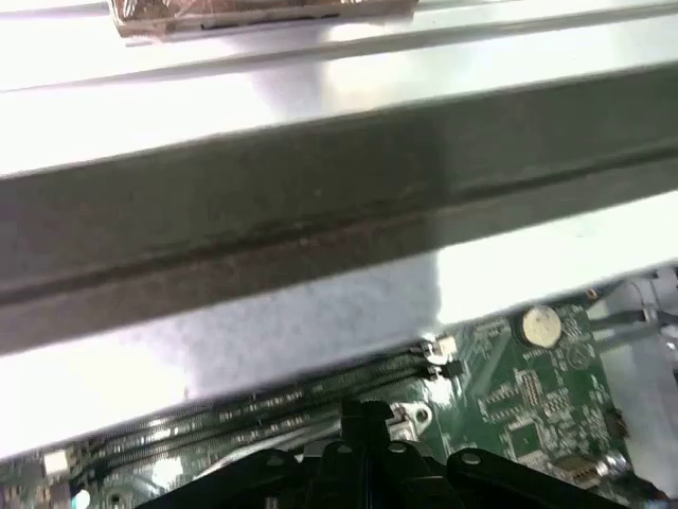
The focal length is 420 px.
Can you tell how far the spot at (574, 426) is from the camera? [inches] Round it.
roughly 8 in
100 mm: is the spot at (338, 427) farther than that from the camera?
yep
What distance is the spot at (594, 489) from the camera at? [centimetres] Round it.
roughly 19 cm
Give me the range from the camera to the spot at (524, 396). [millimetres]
roughly 193 mm
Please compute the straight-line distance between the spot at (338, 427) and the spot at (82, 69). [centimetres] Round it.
roughly 20 cm
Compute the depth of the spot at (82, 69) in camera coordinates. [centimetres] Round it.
roughly 20 cm
